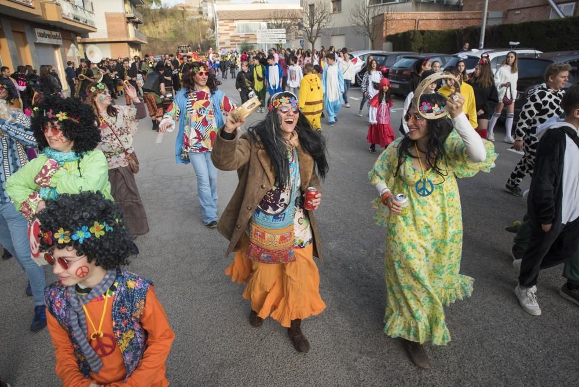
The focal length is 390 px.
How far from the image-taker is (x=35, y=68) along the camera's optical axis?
69.0 ft

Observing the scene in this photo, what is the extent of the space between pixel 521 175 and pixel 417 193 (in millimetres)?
3773

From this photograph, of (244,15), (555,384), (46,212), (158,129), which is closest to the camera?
(46,212)

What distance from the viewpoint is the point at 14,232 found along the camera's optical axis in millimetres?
3211

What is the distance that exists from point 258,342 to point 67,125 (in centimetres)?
216

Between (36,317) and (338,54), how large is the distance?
50.8 feet

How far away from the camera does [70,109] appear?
283 cm

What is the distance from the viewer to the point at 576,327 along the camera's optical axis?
308cm

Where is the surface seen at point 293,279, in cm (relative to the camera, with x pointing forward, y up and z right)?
(286, -64, 3)

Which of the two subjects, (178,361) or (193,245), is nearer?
(178,361)

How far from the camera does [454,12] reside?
2969 cm

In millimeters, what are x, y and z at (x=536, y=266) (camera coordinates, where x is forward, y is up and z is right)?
(3145, -592, 2010)

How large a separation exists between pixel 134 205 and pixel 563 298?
15.4 feet

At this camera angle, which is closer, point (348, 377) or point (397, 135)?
point (348, 377)

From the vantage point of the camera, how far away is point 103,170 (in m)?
2.89

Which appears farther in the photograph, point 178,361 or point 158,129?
point 158,129

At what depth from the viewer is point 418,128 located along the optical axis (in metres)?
2.58

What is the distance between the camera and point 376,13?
3447 centimetres

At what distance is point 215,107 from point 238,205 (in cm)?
243

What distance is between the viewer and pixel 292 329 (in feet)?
9.92

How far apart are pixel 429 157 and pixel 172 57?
784 inches

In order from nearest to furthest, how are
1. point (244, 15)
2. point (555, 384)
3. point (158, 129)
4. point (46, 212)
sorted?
point (46, 212) < point (555, 384) < point (158, 129) < point (244, 15)

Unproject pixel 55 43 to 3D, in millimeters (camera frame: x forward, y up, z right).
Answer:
(24797, 9645, -15035)
